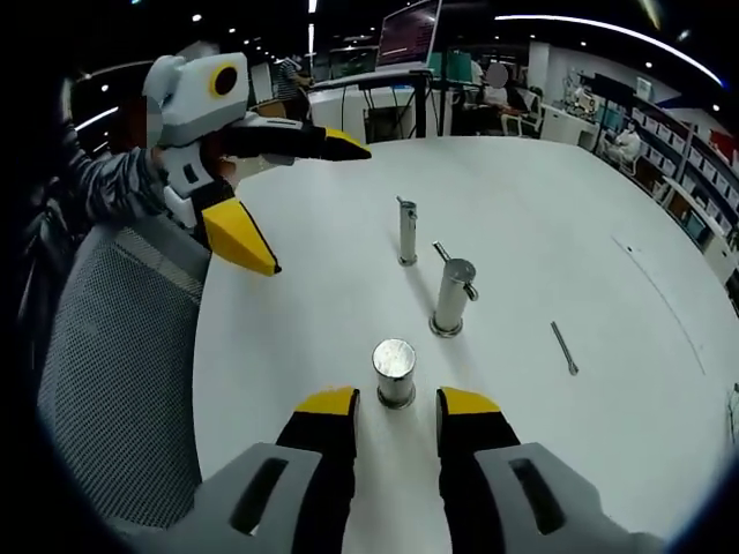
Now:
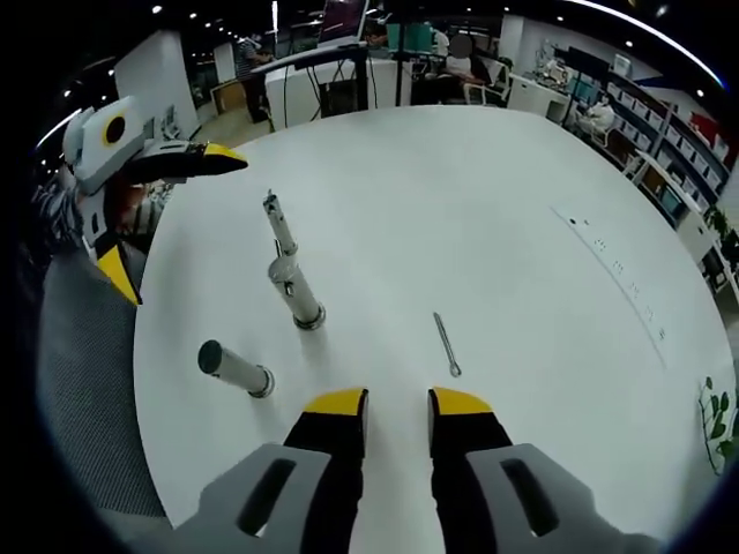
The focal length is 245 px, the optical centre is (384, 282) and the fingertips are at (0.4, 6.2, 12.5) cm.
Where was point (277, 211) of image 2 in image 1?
[413, 219]
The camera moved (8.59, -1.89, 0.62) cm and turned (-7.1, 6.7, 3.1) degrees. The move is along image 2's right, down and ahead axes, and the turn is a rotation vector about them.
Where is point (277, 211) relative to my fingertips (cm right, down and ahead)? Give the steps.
Same point in image 1: (413, 219)
Lens distortion: too large to triangulate
Depth by eye ≈ 17.8 cm
Right of the camera ≈ -8.6 cm
Down from the camera ≈ -5.7 cm
Offset = (right, down, depth) - fingertips = (-8.6, -5.7, 17.8) - (0.4, 6.2, 12.5) = (-9.0, -11.9, 5.3) cm
Between the fingers? no
